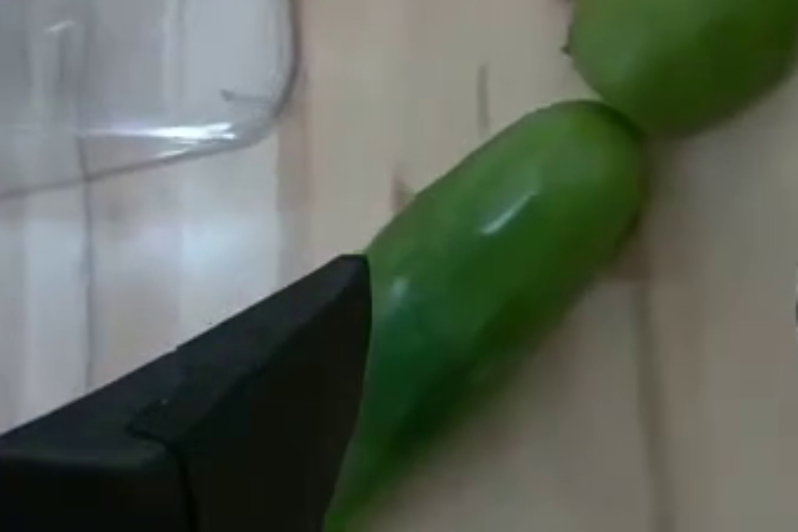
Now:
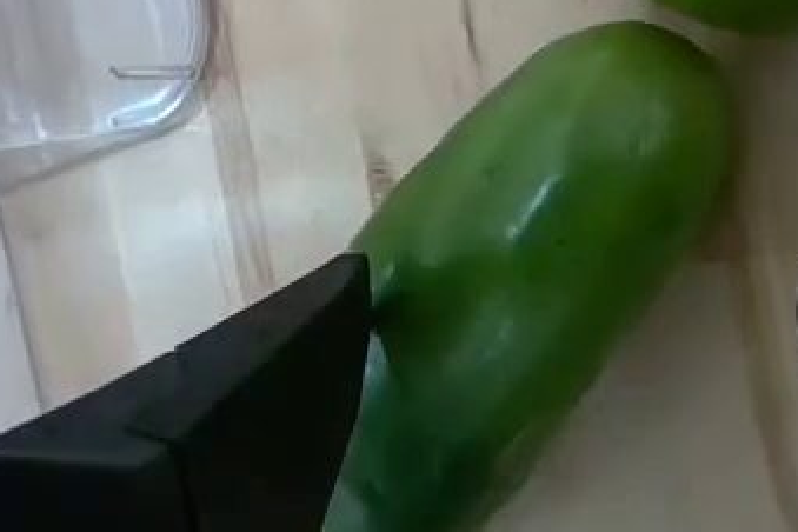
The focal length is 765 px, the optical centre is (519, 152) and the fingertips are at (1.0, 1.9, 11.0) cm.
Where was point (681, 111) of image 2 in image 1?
[609, 169]
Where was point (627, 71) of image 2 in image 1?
[583, 132]
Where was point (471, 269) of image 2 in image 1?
[460, 252]
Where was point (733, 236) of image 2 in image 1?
[641, 267]
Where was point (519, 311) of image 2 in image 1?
[486, 284]
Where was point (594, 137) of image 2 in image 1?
[551, 176]
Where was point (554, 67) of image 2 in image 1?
[537, 123]
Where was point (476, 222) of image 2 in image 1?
[468, 222]
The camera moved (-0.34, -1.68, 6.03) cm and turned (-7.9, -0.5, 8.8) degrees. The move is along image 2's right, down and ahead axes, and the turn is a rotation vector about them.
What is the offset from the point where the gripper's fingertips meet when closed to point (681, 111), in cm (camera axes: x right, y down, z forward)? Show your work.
Same point in image 1: (609, 169)
Lens distortion: small
Without the rotation = (609, 169) rotated by (7.9, 0.5, -8.8) degrees = (610, 49)
Disparity in x = 610 − 681 = -71 px
Pixels from centre = 610 − 519 = 91 px
Depth = (focal length × move right − pixels from centre × move ahead) / disparity = (765 × (-0.34) − 91 × 6.03) / (-71) = (-260.1 − 548.73) / (-71) = -808.83 / (-71) = 11.4 cm
Right of the camera = (x − centre x) × depth / focal length = (681 − 519) × 11.4 / 765 = 2.4 cm
Down from the camera = (y − centre y) × depth / focal length = (111 − 152) × 11.4 / 765 = -0.6 cm
From the fingertips = (right, down, depth) − fingertips = (2.4, -0.6, 11.4) − (1.0, 1.9, 11.0) = (1.4, -2.5, 0.4) cm
Between the fingers? no
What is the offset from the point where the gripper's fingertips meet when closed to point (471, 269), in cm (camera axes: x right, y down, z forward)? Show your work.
Same point in image 1: (460, 252)
Lens distortion: small
Without the rotation = (460, 252) rotated by (7.9, 0.5, -8.8) degrees = (475, 154)
Disparity in y = 154 − 269 = -115 px
Pixels from centre = 154 − 152 = 2 px
Depth = (focal length × move down − pixels from centre × move ahead) / disparity = (765 × (-1.68) − 2 × 6.03) / (-115) = (-1285.2 − 12.06) / (-115) = -1297.26 / (-115) = 11.3 cm
Right of the camera = (x − centre x) × depth / focal length = (471 − 519) × 11.3 / 765 = -0.7 cm
Down from the camera = (y − centre y) × depth / focal length = (269 − 152) × 11.3 / 765 = 1.7 cm
From the fingertips = (right, down, depth) − fingertips = (-0.7, 1.7, 11.3) − (1.0, 1.9, 11.0) = (-1.7, -0.2, 0.3) cm
Between the fingers? yes
